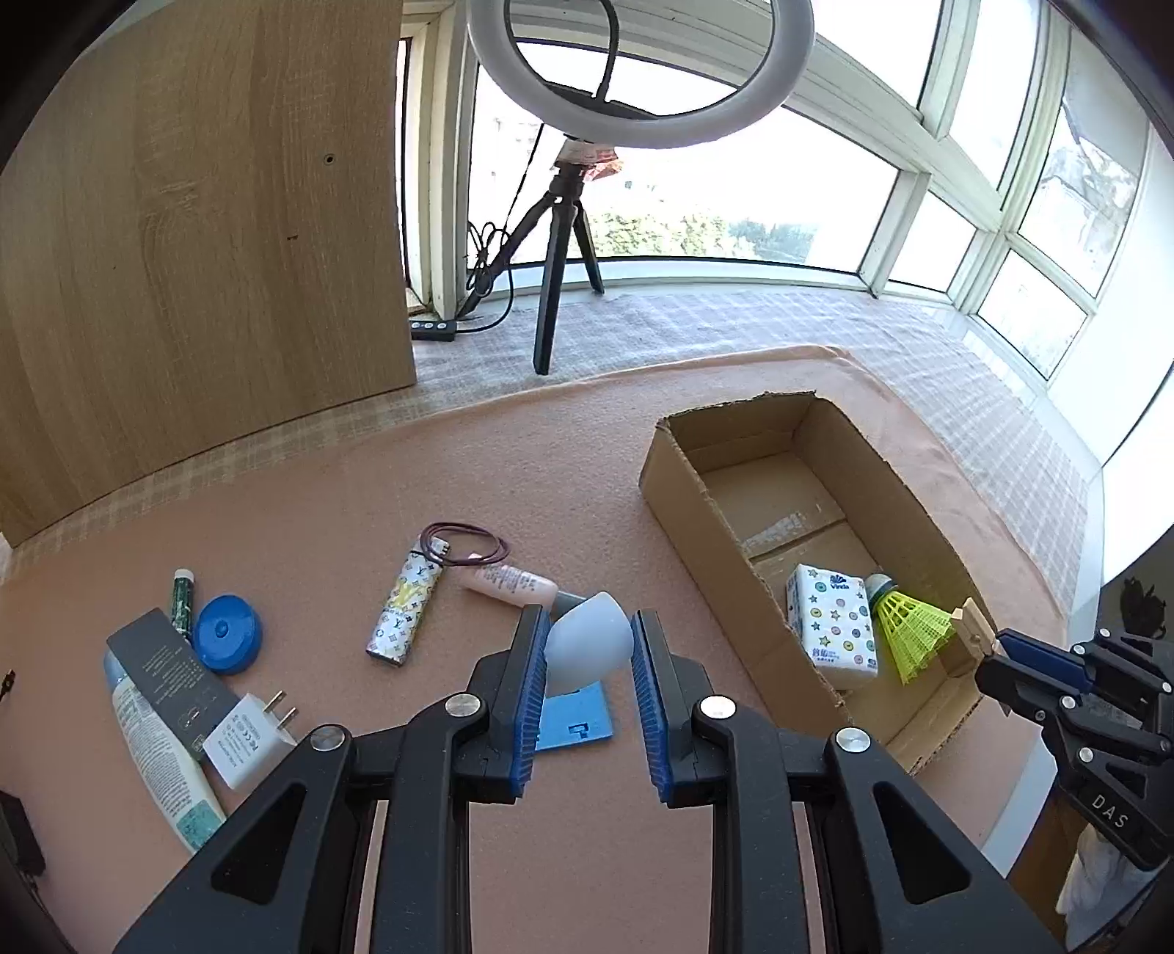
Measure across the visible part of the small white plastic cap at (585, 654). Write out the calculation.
Physical span ~ 1.9 cm
Edge pixels: (562, 616), (600, 678)
Span in the image = sqrt((600 - 562)**2 + (678 - 616)**2) = 73 px
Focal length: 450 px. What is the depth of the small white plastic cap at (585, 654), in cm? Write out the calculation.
Distance = focal length * physical span / span in the image = 450 * 1.9 / 73 = 11.7 cm
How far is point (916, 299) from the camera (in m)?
0.912
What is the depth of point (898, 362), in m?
0.581
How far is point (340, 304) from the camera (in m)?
0.289
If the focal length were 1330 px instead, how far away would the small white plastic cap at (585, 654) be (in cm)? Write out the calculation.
Distance = focal length * physical span / span in the image = 1330 * 1.9 / 73 = 34.6 cm
